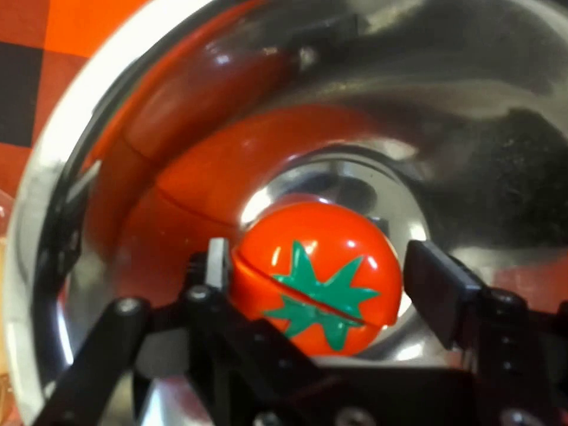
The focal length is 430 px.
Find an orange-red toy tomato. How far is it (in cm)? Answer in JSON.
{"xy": [315, 265], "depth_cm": 13.7}
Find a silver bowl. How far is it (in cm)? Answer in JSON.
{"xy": [475, 77], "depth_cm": 13.3}
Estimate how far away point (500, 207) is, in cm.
15.8
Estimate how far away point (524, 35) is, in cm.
11.3
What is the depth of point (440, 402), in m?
0.086
